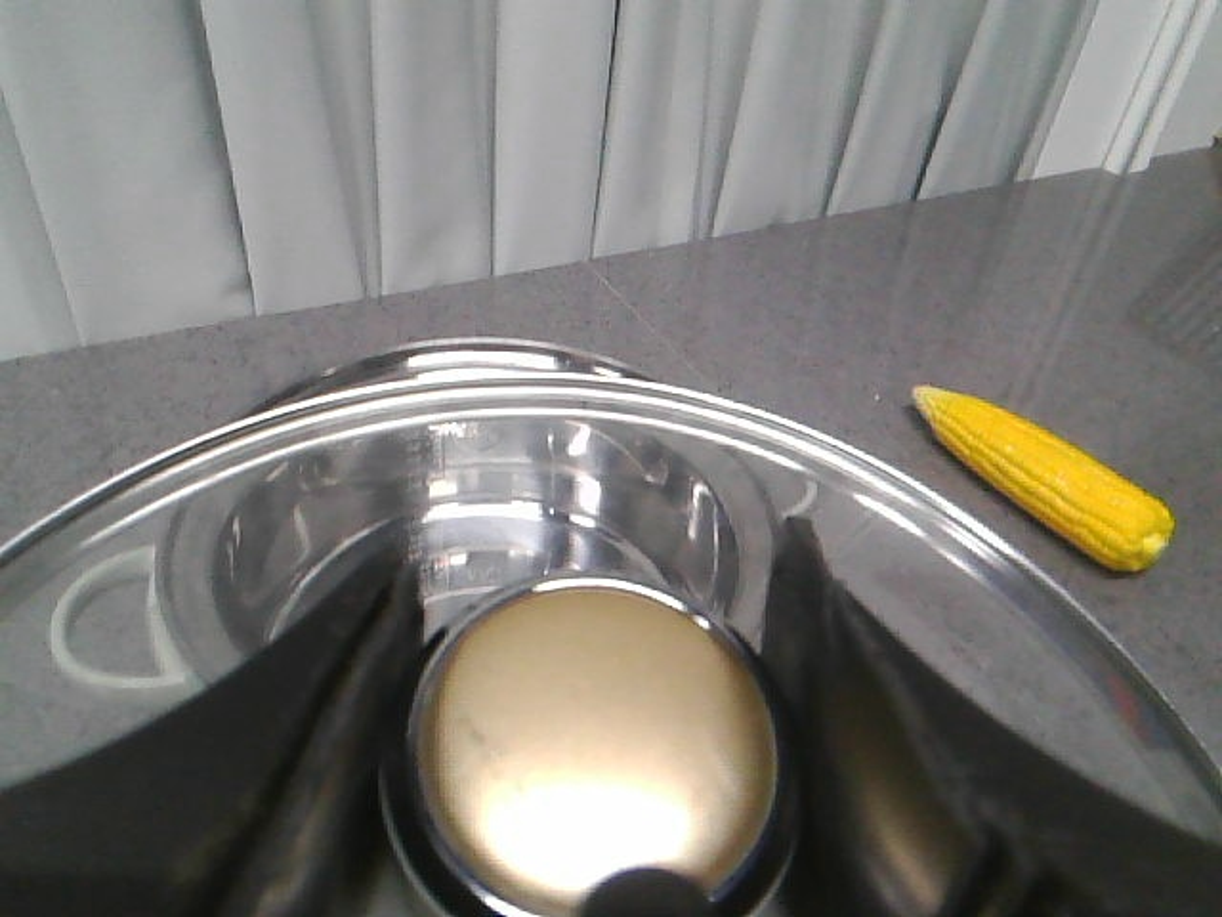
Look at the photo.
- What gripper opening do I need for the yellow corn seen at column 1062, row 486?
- ~46 millimetres.
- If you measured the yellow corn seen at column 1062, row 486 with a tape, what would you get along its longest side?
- ~180 millimetres.
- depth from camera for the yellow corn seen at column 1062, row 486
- ~563 millimetres.
